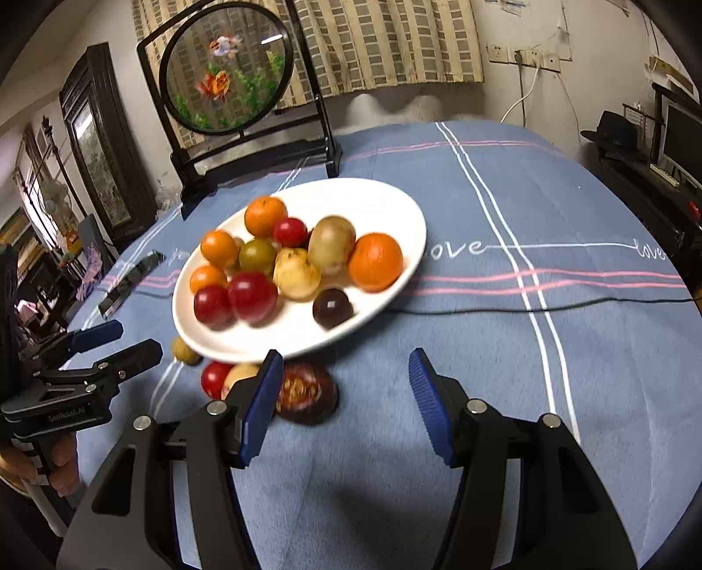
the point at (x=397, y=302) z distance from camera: 0.201 m
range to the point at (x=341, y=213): 0.303 m
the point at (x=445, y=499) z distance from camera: 0.099 m
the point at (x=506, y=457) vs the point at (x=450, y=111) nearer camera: the point at (x=506, y=457)
